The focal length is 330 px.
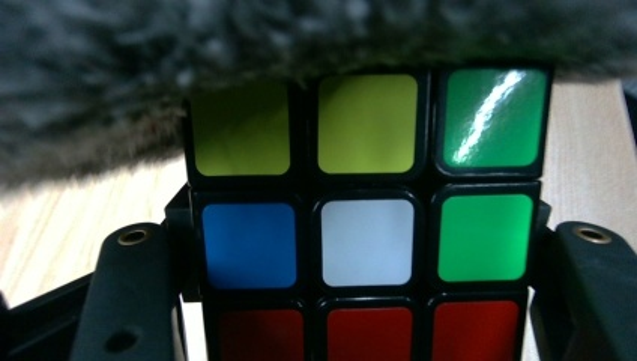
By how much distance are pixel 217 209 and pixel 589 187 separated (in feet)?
0.579

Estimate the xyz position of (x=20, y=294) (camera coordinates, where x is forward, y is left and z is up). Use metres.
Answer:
(0.193, 0.177, -0.067)

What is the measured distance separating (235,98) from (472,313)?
0.067 meters

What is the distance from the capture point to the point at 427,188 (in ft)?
0.216

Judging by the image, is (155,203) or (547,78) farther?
(155,203)

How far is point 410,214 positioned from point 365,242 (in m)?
0.011

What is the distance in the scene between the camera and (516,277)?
0.224 ft

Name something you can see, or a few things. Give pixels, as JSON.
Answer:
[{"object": "fuzzy grey sock", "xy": [226, 68]}]

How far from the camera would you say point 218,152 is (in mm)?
65

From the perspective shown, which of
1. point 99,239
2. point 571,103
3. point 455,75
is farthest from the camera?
point 99,239

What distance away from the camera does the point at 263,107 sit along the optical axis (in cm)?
6.3

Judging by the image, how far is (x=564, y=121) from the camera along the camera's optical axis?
0.174 metres

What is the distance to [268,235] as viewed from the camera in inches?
2.70

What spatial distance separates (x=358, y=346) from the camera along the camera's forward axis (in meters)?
0.072

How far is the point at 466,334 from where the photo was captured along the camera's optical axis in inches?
2.80

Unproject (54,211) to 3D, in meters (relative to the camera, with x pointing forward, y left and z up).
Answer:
(0.216, 0.176, -0.020)

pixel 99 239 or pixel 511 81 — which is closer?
pixel 511 81

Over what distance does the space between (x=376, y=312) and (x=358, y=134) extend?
0.039m
